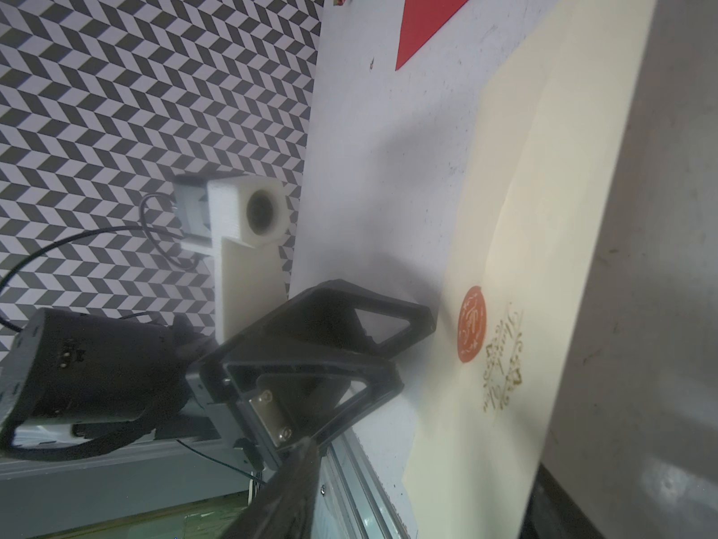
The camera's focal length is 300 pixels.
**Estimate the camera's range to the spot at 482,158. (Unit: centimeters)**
13.8 cm

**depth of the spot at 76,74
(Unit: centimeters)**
49.7 cm

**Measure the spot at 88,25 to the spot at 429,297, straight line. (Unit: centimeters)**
63.5 cm

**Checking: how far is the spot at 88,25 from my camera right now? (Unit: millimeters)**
494 mm

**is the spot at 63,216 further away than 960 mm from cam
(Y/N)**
N

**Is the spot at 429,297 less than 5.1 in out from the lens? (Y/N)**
N

